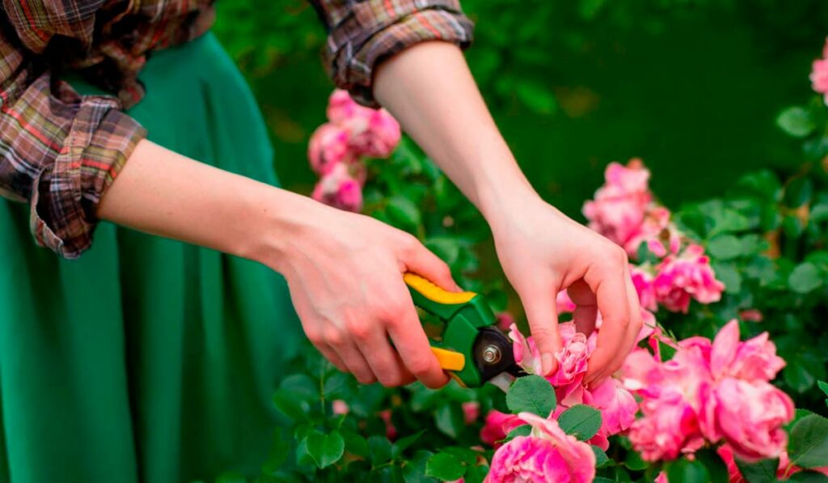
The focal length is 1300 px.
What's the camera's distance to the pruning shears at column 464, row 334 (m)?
1.089 m

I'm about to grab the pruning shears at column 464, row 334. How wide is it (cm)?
5.9 cm

